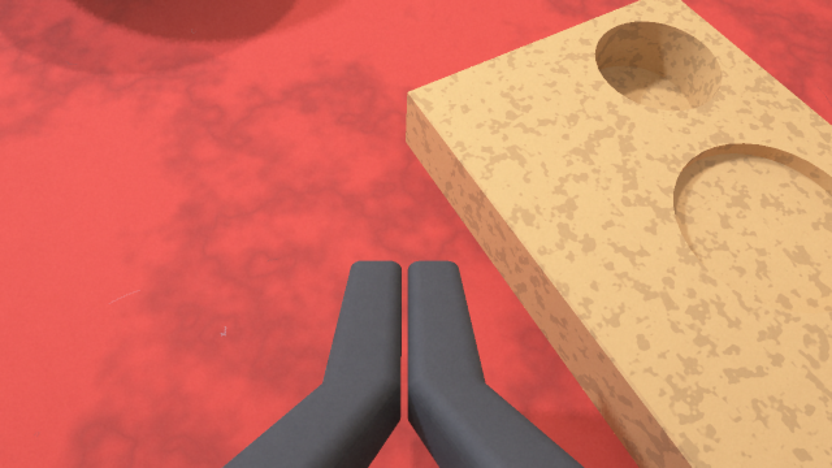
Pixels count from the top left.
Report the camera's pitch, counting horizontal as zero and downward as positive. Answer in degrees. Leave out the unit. 60
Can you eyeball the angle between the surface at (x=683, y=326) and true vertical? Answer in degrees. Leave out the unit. 90
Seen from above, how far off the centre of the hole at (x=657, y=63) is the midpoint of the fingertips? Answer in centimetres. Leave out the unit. 9
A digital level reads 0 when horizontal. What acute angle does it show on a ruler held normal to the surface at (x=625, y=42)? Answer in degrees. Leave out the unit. 0
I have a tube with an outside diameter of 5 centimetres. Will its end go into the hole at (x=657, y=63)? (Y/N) N
